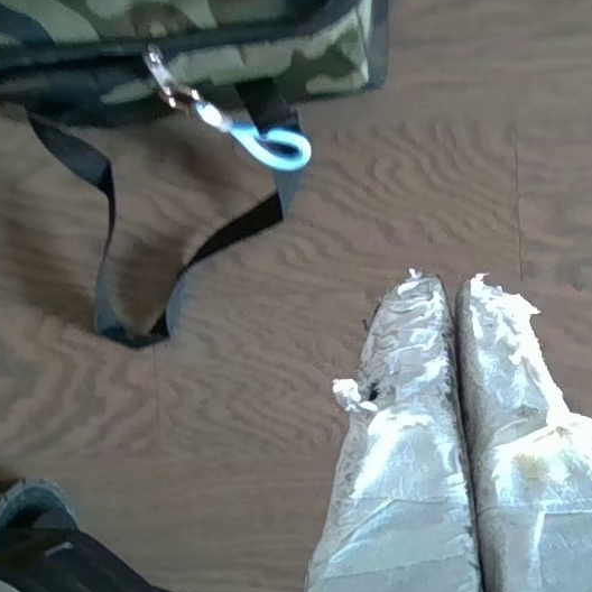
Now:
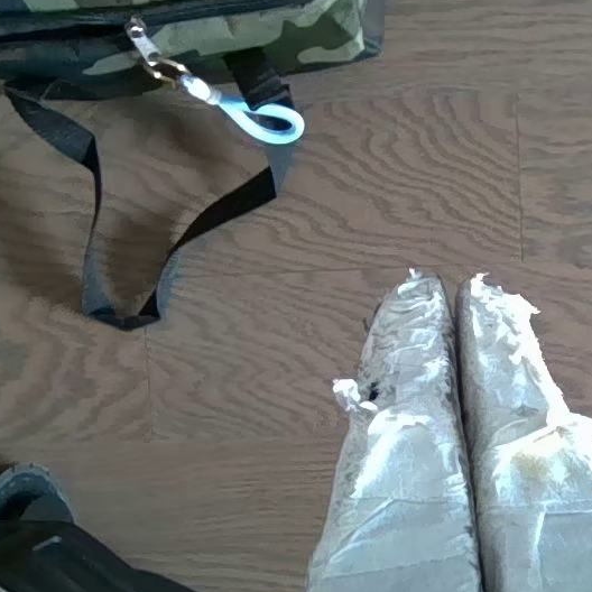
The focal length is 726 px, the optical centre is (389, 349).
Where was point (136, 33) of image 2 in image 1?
[153, 63]
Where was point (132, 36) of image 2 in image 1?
[150, 66]
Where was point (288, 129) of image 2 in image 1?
[296, 154]
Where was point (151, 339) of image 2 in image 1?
[161, 357]
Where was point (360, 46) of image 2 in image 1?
[365, 77]
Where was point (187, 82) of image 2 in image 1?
[201, 109]
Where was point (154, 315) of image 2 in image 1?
[163, 334]
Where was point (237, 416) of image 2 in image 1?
[242, 433]
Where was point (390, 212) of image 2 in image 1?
[393, 235]
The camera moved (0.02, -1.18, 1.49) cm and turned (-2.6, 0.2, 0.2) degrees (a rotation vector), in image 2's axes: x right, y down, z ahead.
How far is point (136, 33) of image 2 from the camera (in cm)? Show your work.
In image 1: (153, 63)
Lens distortion: small
Corrected for the turn = (153, 63) rotated by (2.6, -0.2, -0.2) degrees = (145, 25)
Disparity in x = 145 - 136 = 9 px, too small to triangulate
Depth ≈ 41.2 cm
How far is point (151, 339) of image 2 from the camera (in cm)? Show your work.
In image 1: (161, 357)
Lens distortion: small
Corrected for the turn = (161, 357) rotated by (2.6, -0.2, -0.2) degrees = (158, 325)
Disparity in y = 325 - 339 = -14 px
Pixels from centre = 325 - 349 = -24 px
Depth = (focal length × move down - pixels from centre × move ahead) / disparity = (726 × (-1.18) - (-24) × 1.49) / (-14) = (-856.68 - (-35.76)) / (-14) = -820.92 / (-14) = 58.6 cm
